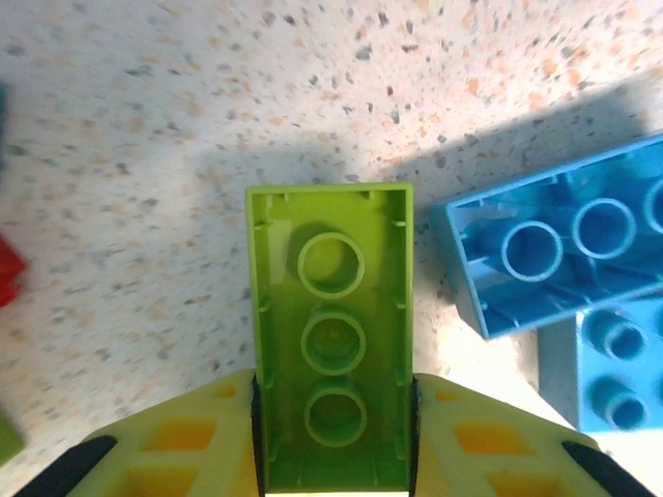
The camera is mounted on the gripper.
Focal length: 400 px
the lime green lego @ [332, 342] depth from viewpoint (cm): 8.8
camera depth of the point at [278, 447] (cm): 9.0
sensor-to-point at [281, 351] distance (cm): 8.9
